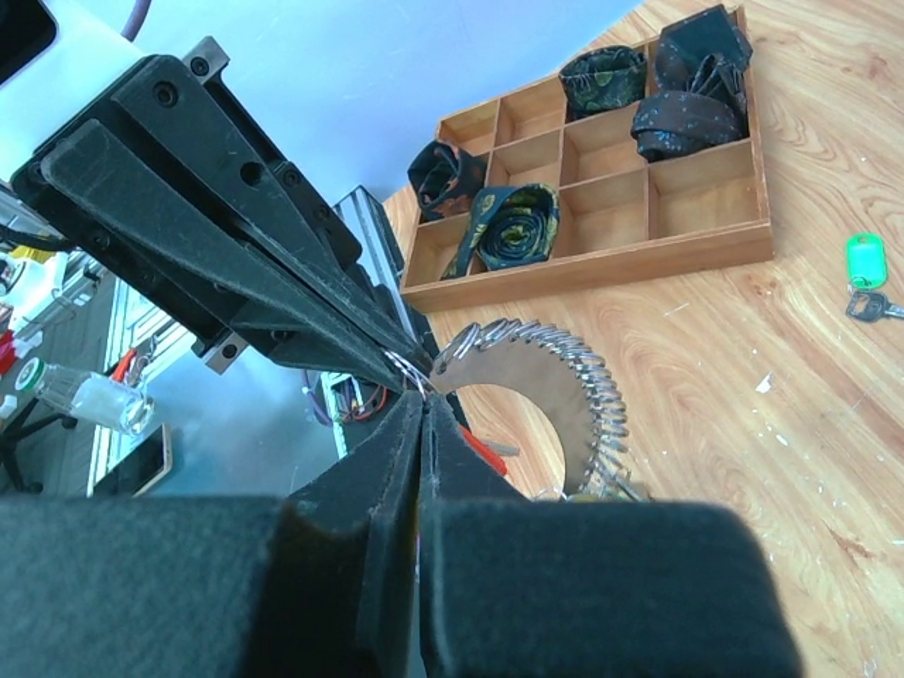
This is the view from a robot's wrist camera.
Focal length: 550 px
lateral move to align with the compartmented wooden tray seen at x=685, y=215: Right: 221 mm
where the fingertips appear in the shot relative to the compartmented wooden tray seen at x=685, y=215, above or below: Below
